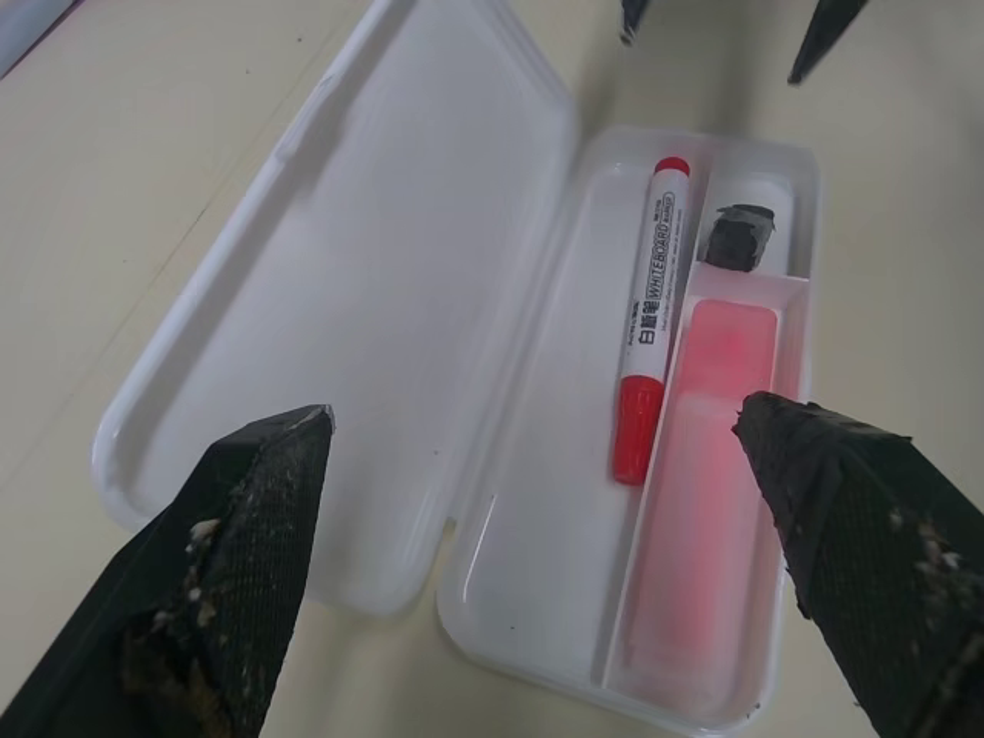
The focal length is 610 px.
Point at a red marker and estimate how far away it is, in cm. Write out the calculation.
Pixel: (654, 283)
Edge pixels: (630, 318), (671, 323)
Apparent span = √((671 − 630)² + (323 − 318)²) = 41 px
Actual span ≈ 1.3 cm
Distance = focal length × actual span ÷ apparent span = 610 × 1.3 ÷ 41 = 19.3 cm
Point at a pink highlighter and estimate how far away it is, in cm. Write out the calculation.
Pixel: (701, 515)
Edge pixels: (675, 702), (730, 303)
Apparent span = √((730 − 675)² + (702 − 303)²) = 403 px
Actual span ≈ 11.7 cm
Distance = focal length × actual span ÷ apparent span = 610 × 11.7 ÷ 403 = 17.7 cm
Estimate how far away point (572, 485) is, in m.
0.185
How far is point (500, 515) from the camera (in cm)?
18.3
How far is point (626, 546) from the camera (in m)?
0.174
